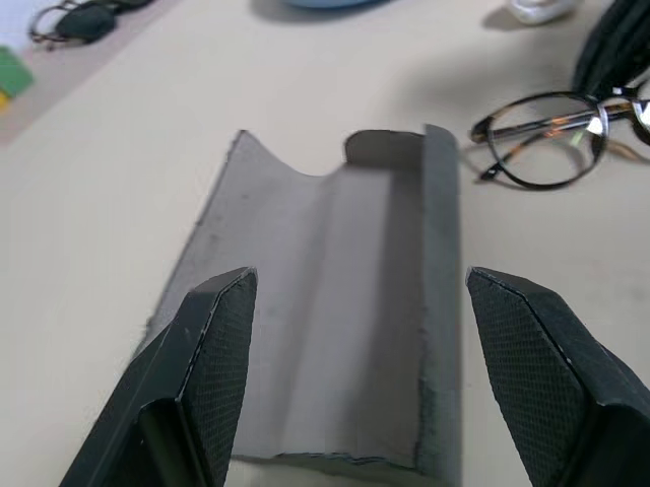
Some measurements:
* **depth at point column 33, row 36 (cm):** 51.6
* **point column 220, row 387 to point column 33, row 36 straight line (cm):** 64.6
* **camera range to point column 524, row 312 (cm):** 7.5
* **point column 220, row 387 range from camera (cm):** 7.3
